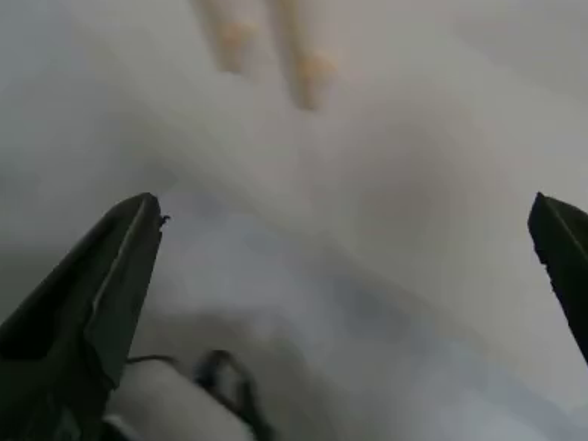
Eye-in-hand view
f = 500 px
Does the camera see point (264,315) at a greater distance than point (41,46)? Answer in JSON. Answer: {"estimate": true}
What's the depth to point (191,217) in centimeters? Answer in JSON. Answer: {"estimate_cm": 104.6}
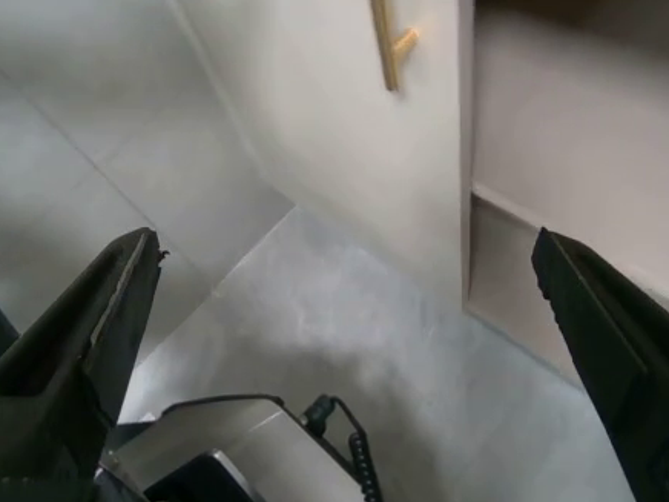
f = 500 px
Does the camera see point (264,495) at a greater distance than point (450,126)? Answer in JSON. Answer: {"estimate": true}
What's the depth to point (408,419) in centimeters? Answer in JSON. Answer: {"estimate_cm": 82.6}
